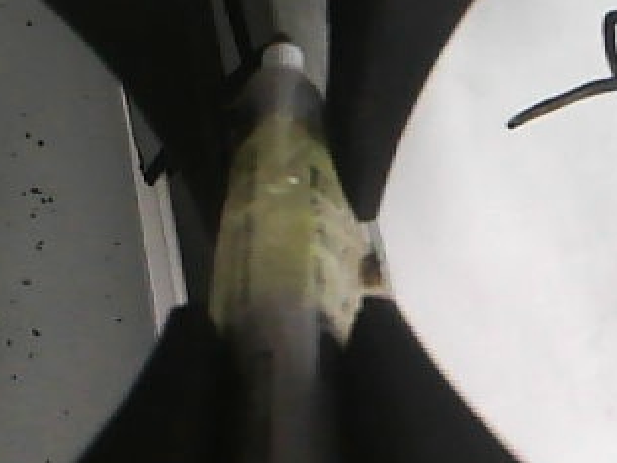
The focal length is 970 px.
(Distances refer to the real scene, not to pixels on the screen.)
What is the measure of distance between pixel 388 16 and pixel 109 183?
1.021m

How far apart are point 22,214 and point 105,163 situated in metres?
0.110

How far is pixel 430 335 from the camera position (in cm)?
29.5

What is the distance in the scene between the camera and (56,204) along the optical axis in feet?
3.587

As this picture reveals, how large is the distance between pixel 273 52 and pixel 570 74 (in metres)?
0.127

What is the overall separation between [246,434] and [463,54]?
208 mm

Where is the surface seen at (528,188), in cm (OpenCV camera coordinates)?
(6.3, -1.2, 27.9)

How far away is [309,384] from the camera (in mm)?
106

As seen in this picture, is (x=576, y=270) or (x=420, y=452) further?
(x=576, y=270)

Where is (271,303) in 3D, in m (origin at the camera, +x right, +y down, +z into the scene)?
(-0.004, 0.008, 0.116)

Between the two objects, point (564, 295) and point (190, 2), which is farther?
point (564, 295)

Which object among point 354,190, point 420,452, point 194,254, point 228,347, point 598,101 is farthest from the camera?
point 194,254

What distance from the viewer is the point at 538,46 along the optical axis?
10.89 inches

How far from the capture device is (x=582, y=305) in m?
0.273

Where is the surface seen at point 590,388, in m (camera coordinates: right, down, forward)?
(0.076, 0.042, 0.273)

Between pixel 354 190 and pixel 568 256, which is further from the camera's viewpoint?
pixel 568 256

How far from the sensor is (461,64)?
28.8 cm

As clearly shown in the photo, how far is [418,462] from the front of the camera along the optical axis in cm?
8.3

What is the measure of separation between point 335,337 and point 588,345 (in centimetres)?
17.5

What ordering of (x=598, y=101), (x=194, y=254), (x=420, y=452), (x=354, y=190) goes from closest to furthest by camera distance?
(x=420, y=452) < (x=354, y=190) < (x=598, y=101) < (x=194, y=254)

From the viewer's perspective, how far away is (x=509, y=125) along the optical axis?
0.282 meters

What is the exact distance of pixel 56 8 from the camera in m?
0.116

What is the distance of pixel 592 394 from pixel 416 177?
7.8 cm
